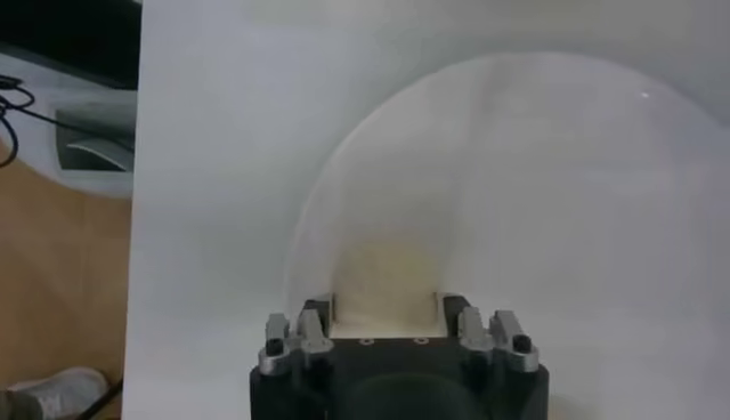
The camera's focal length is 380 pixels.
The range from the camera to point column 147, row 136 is 25.4 cm.
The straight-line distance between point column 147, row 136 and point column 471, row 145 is 21.8 cm.
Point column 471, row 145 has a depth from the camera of 24.4 cm.
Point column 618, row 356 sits 24.5 cm from the camera.
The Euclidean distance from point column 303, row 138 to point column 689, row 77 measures 26.1 cm.
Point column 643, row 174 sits 24.4 cm from the camera.
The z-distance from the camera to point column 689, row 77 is 24.9 cm.
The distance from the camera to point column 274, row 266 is 25.1 cm.
